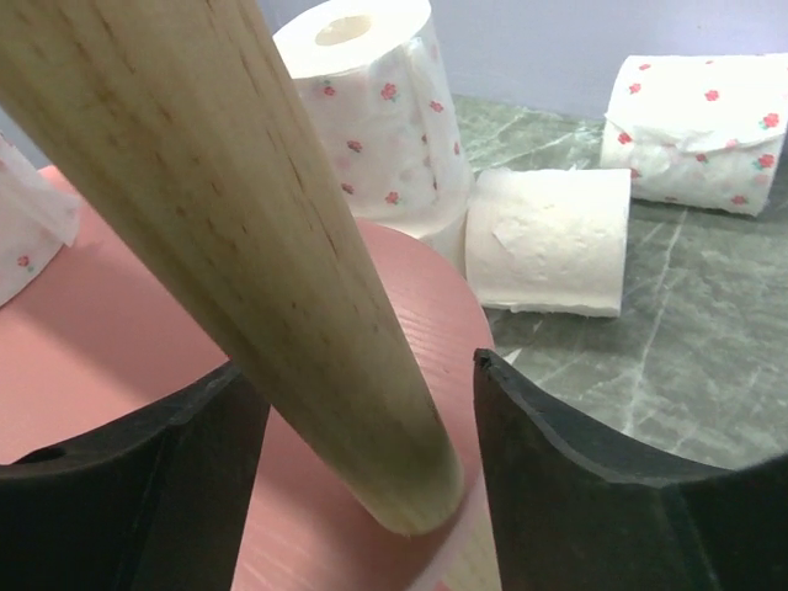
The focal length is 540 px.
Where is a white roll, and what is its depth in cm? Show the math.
Location: (544, 214)
Endpoints: (467, 233), (626, 244)
Apparent span = sqrt((626 - 467)**2 + (244 - 233)**2) = 159 px
Actual span ~ 9.9 cm
Distance = focal length * actual span / apparent span = 540 * 9.9 / 159 = 33.6 cm
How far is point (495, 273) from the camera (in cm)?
36.6
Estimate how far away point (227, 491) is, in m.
0.11
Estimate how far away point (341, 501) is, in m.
0.16
